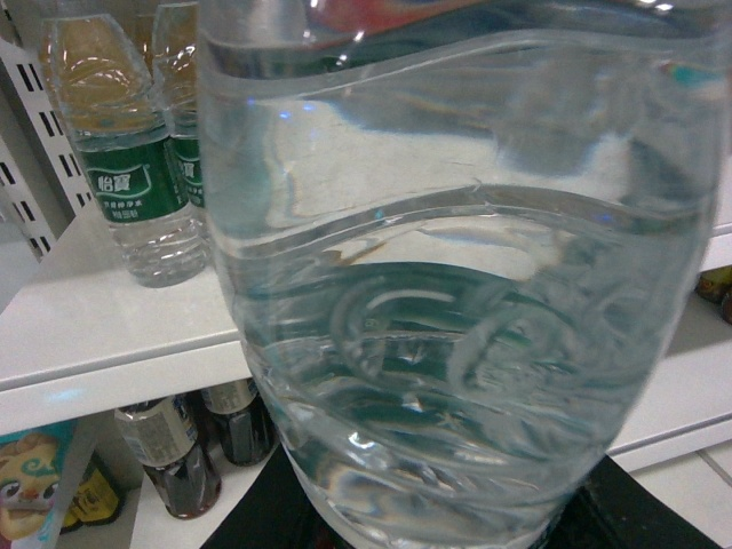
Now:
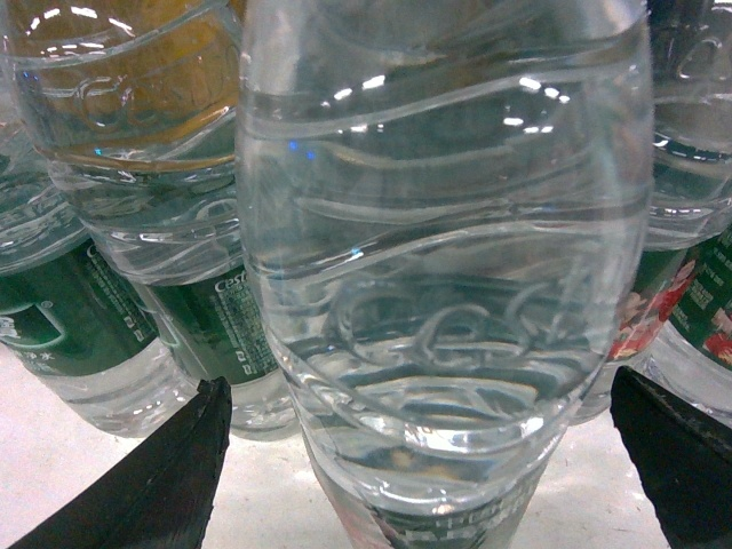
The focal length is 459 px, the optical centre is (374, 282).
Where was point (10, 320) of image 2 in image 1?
[128, 176]
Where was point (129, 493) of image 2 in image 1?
on the gripper
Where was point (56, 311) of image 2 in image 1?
[150, 171]
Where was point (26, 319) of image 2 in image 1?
[135, 176]
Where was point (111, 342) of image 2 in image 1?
[168, 199]
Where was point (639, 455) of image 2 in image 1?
on the gripper
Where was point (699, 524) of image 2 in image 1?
on the gripper
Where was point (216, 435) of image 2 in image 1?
on the gripper
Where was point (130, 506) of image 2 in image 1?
on the gripper
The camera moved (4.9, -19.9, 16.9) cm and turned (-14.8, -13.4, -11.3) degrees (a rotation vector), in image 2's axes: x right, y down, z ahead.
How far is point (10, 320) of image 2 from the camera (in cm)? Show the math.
Same point in image 1: (128, 176)
Lens distortion: small
With the camera's turn undone = (128, 176) rotated by (14.8, 13.4, 11.3) degrees = (271, 18)
Shift in y = 18 - 320 = -302 px
Pixels from centre = 18 - 282 = -264 px
Depth = (focal length · move down - pixels from centre · move ahead) / shift = (459 · (-19.9) - (-264) · 16.9) / (-302) = (-9134.1 - (-4461.6)) / (-302) = -4672.5 / (-302) = 15.5 cm
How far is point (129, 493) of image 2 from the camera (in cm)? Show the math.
Same point in image 1: it moves with the camera, so can't triangulate
Estimated depth ≈ 6.7 cm
